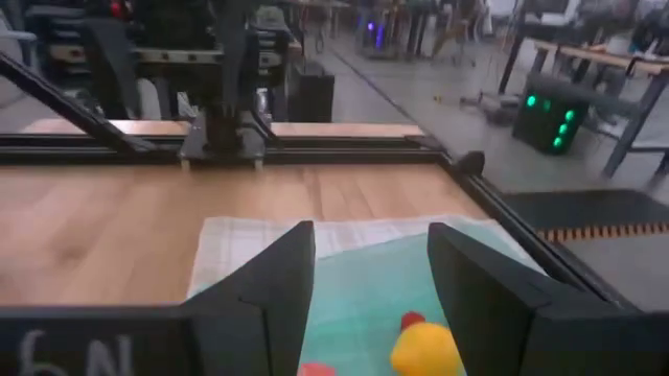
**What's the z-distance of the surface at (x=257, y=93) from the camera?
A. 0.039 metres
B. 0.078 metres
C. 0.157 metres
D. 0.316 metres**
D

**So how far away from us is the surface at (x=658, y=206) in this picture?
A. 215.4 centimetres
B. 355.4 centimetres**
A

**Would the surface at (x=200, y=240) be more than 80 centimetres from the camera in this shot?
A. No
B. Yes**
A

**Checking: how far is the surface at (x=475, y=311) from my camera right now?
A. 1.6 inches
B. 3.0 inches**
B

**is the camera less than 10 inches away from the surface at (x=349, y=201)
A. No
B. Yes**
A

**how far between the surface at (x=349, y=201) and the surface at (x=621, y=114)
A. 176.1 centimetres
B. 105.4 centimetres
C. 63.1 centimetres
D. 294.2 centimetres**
D

